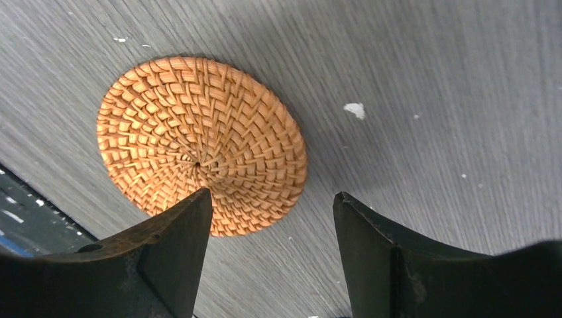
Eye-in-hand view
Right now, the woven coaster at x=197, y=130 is 50 mm from the gripper tips.
